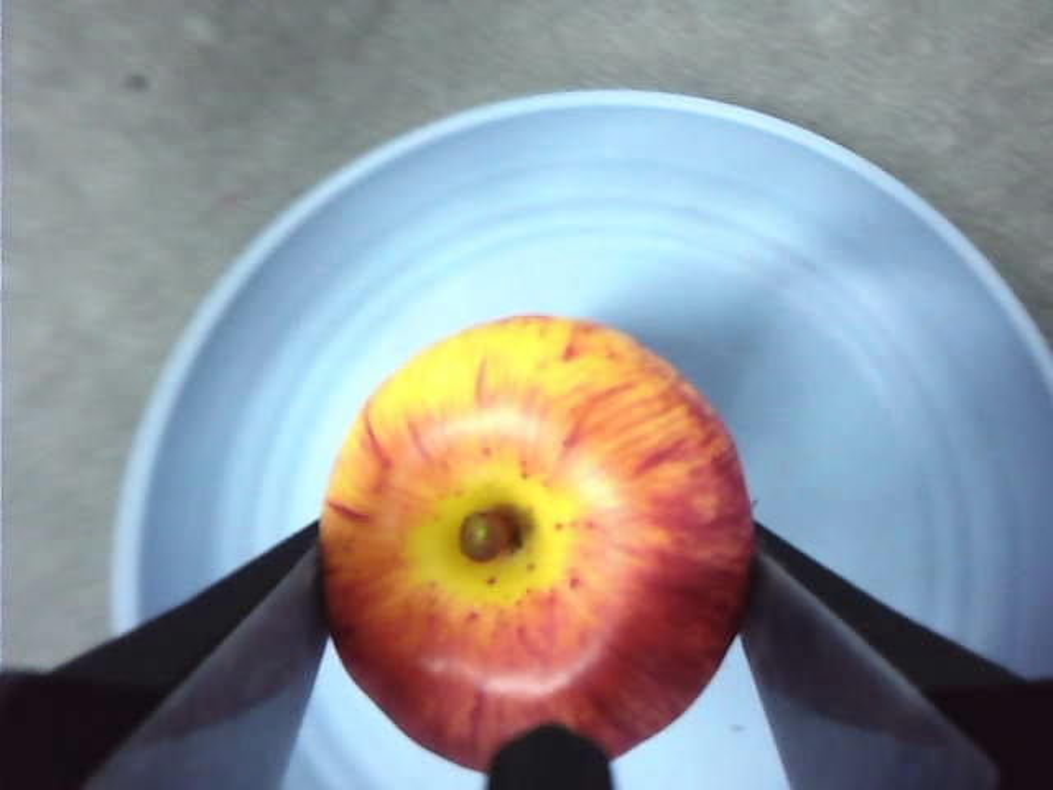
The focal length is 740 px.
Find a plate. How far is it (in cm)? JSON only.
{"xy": [876, 371], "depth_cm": 17.4}
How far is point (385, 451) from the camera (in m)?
0.108
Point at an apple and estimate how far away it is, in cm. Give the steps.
Position in the image: (538, 522)
Opposite edges: (323, 559), (750, 520)
Apparent span = sqrt((750 - 323)**2 + (559 - 520)**2) = 429 px
Actual span ~ 6.4 cm
Distance = focal length * actual span / apparent span = 740 * 6.4 / 429 = 11.0 cm
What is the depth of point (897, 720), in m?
0.082
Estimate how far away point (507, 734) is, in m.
0.099
